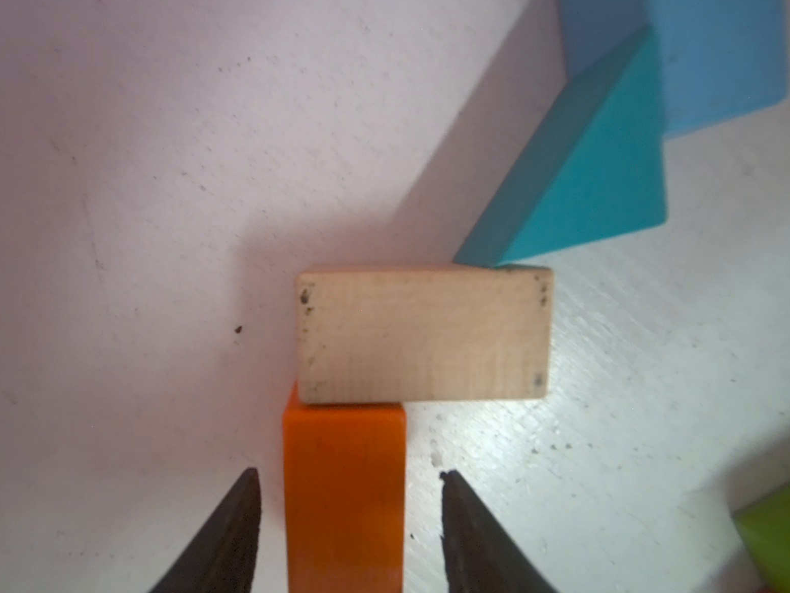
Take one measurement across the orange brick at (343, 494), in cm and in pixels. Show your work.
Real size ≈ 2.9 cm
Endpoints: (284, 494), (404, 494)
Size in pixels = 404 - 284 = 120 px
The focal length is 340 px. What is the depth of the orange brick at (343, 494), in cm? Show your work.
Depth = focal length * real size / size in pixels = 340 * 2.9 / 120 = 8.2 cm
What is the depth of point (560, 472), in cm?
11.1
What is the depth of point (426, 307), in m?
0.08
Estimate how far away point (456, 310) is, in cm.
7.7
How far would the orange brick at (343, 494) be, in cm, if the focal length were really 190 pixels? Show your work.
Depth = focal length * real size / size in pixels = 190 * 2.9 / 120 = 4.6 cm
